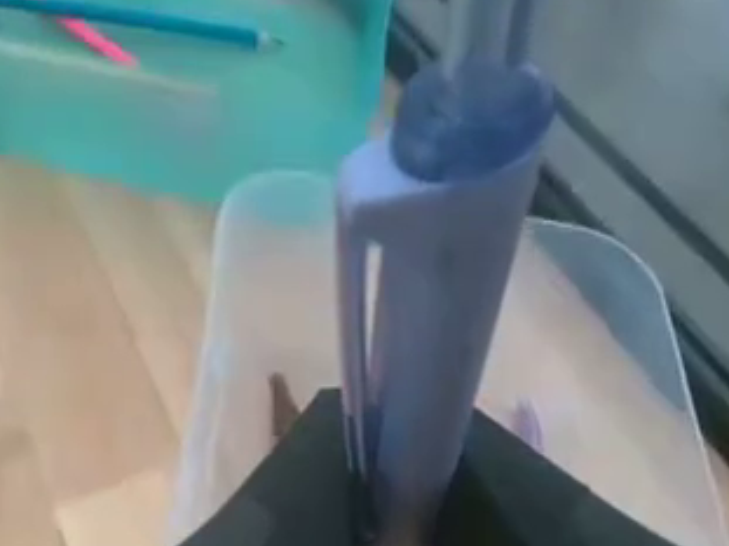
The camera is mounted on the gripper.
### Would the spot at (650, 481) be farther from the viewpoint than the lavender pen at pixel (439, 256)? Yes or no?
Yes.

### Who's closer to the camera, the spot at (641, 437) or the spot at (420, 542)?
The spot at (420, 542).

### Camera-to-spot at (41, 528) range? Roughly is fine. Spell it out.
Nine inches.

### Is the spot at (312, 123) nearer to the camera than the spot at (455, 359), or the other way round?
The spot at (455, 359).

